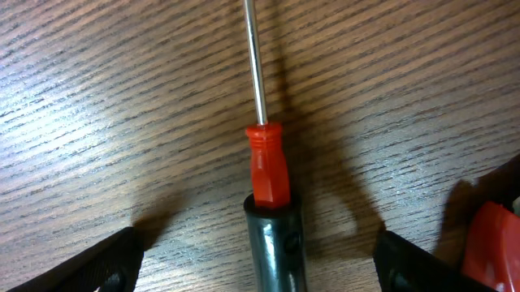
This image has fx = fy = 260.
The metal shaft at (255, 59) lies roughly 6.2 cm from the fingertips.
